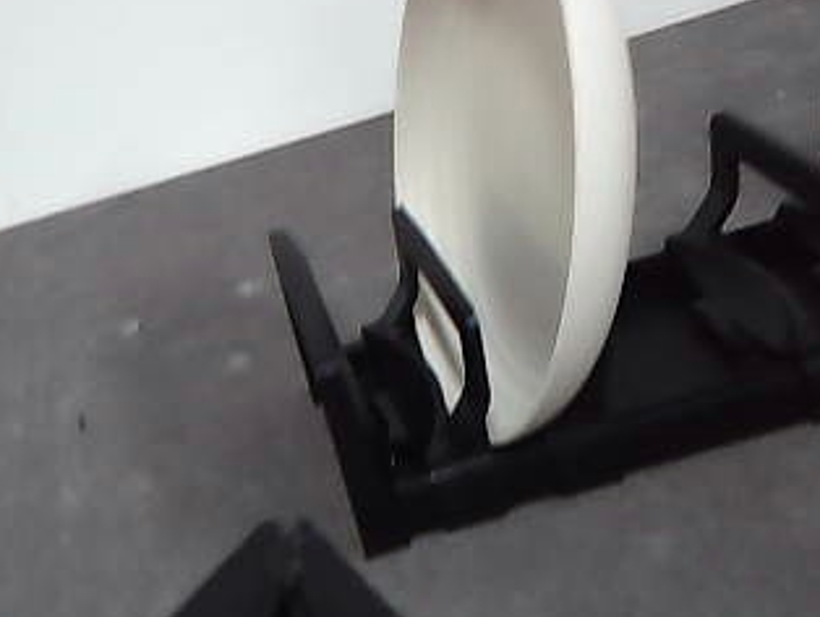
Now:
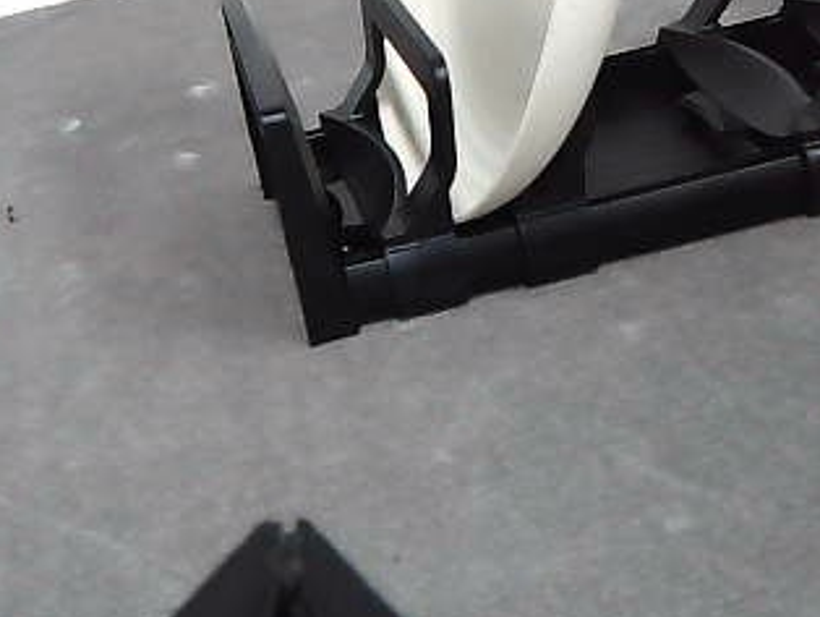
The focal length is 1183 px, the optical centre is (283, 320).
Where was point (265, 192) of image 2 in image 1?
[314, 397]
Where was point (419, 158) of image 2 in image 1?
[455, 376]
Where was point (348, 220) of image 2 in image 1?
[394, 432]
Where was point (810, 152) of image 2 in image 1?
[809, 369]
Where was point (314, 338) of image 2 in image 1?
[369, 550]
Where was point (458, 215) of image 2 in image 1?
[495, 440]
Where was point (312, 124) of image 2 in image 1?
[354, 336]
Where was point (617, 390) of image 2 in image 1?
[649, 605]
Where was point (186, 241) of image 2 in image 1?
[246, 450]
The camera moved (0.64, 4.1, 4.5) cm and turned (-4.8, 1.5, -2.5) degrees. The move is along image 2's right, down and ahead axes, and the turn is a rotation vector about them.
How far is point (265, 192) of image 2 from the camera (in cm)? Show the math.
In image 1: (314, 397)
Lens distortion: small
Without the rotation = (314, 397) rotated by (4.8, -1.5, 2.5) degrees = (282, 298)
Shift in y = 298 − 192 = 106 px
Pixels from centre = 298 − 320 = -22 px
Depth = (focal length × move down − pixels from centre × move ahead) ÷ shift = (1183 × 4.1 − (-22) × 4.5) ÷ 106 = (4850.3 − (-99)) ÷ 106 = 4949.3 ÷ 106 = 46.7 cm
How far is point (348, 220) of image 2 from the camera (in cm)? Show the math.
In image 1: (394, 432)
Lens distortion: small
Without the rotation = (394, 432) rotated by (4.8, -1.5, 2.5) degrees = (360, 336)
Shift in y = 336 − 220 = 116 px
Pixels from centre = 336 − 320 = 16 px
Depth = (focal length × move down − pixels from centre × move ahead) ÷ shift = (1183 × 4.1 − 16 × 4.5) ÷ 116 = (4850.3 − 72) ÷ 116 = 4778.3 ÷ 116 = 41.2 cm
